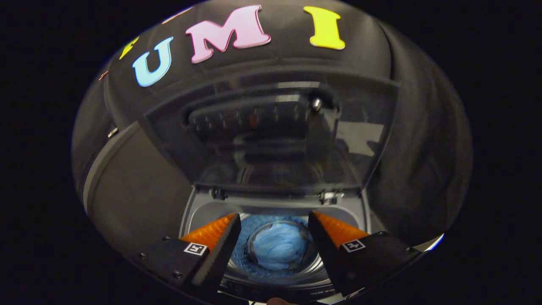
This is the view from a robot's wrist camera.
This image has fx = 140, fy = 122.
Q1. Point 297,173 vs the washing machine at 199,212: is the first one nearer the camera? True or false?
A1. true

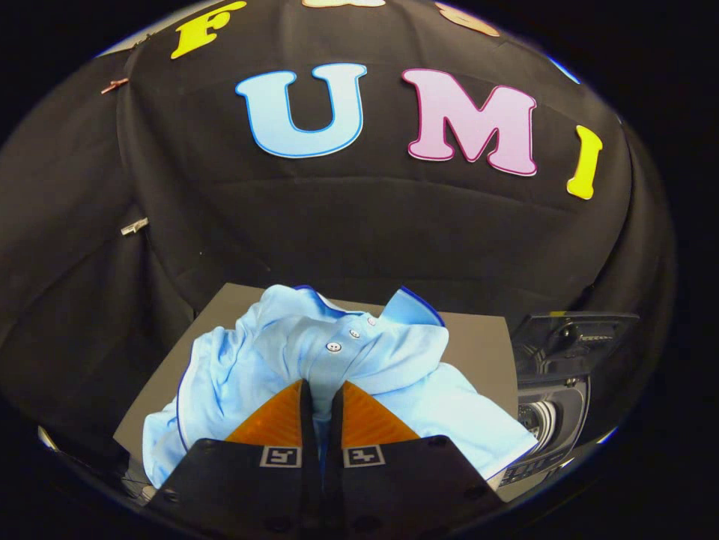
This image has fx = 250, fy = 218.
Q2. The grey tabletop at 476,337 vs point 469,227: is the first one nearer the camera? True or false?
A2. true

